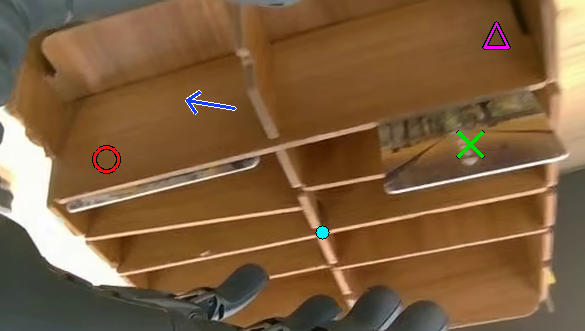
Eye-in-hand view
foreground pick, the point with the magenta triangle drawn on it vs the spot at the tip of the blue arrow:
the point with the magenta triangle drawn on it
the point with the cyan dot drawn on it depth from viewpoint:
22.2cm
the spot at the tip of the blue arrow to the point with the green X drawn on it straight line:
12.7cm
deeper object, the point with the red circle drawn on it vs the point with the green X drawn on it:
the point with the red circle drawn on it
